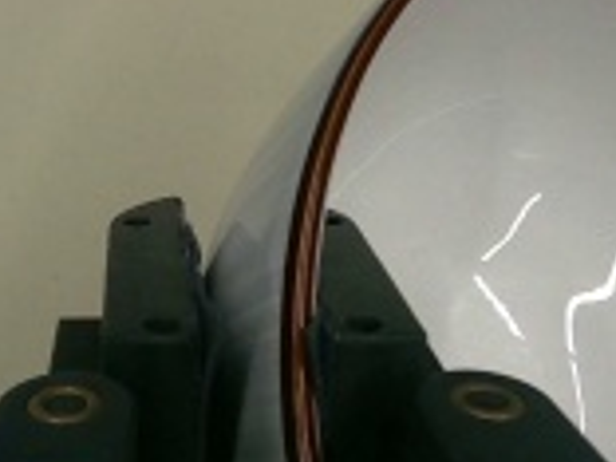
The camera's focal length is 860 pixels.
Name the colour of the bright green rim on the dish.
The rim is brown, not green.
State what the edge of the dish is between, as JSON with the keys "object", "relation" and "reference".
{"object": "edge of the dish", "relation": "between", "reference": "two dark gripper fingers"}
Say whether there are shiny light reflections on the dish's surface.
Yes, there are.
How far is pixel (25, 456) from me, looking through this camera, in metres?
0.065 metres.
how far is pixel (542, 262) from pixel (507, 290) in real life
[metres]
0.007 metres.
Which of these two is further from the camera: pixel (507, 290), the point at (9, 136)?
The point at (9, 136).
